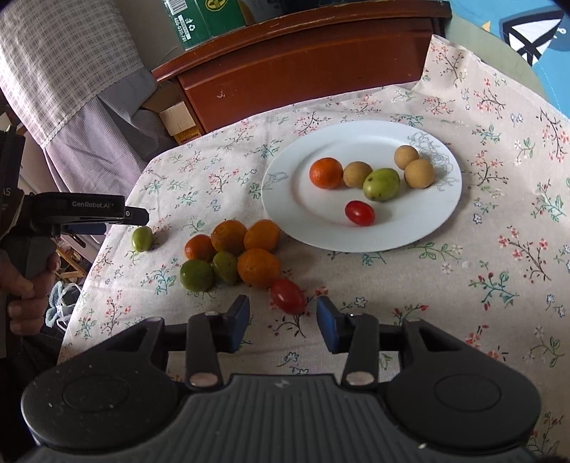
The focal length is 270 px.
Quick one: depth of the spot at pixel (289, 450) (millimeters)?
It's about 36 millimeters away.
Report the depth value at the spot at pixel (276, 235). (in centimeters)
22.3 centimeters or so.
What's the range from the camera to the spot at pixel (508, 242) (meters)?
The depth is 0.161 meters.
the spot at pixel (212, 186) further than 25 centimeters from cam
yes
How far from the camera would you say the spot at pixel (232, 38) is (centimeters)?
Close to 30.6 centimeters.
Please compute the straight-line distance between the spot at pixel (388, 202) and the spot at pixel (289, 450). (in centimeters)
roughly 22.2 centimeters
